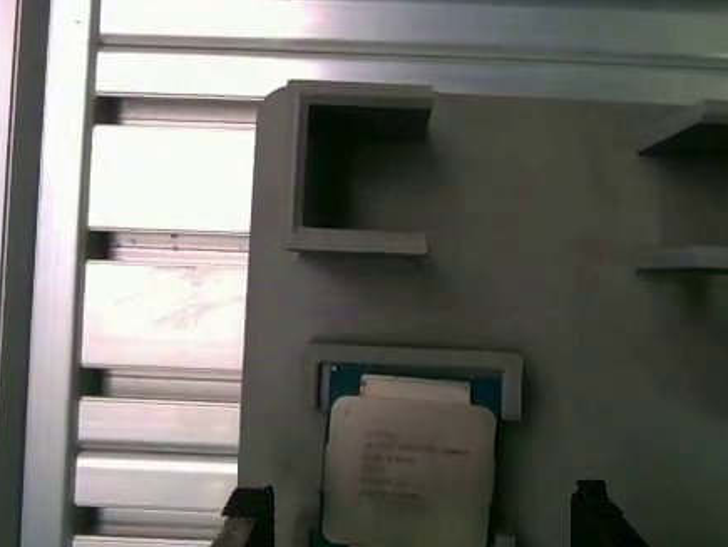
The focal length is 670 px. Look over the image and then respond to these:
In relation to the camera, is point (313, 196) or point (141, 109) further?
point (141, 109)

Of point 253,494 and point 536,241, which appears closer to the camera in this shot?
point 253,494

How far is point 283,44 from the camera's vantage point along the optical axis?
0.642 feet

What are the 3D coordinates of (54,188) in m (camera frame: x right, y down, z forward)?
(-0.091, -0.025, 0.197)

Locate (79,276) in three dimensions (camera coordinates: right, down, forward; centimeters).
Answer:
(-8.4, 0.1, 19.7)

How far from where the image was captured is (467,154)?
0.611 feet

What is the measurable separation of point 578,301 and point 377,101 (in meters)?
0.082

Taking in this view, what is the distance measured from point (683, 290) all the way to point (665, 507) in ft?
0.200

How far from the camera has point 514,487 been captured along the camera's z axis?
18.6cm

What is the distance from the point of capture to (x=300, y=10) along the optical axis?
195 mm

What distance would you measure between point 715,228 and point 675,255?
0.036 metres

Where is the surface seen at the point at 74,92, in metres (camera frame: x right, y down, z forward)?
(-0.086, -0.054, 0.196)

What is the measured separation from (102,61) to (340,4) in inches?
2.87

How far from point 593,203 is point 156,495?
0.151 metres

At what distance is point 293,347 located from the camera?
18.8cm

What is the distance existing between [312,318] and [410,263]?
0.032 m

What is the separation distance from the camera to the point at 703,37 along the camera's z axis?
19.2cm

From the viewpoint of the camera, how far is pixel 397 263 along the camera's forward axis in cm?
18.7

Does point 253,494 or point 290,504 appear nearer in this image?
point 253,494

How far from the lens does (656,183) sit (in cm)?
18.4

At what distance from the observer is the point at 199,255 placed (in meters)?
0.197
